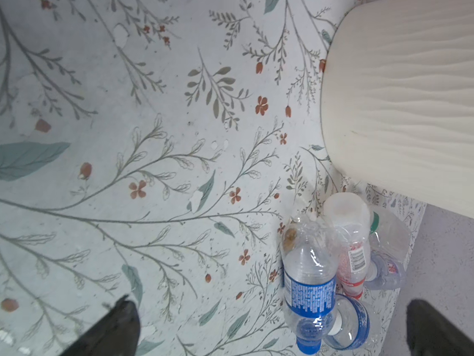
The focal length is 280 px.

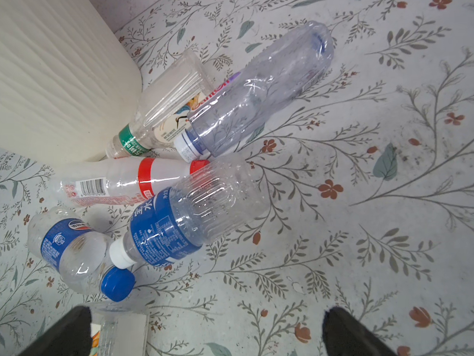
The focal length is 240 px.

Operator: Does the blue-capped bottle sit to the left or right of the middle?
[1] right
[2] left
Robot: 2
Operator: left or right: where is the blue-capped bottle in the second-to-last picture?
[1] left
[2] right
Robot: 2
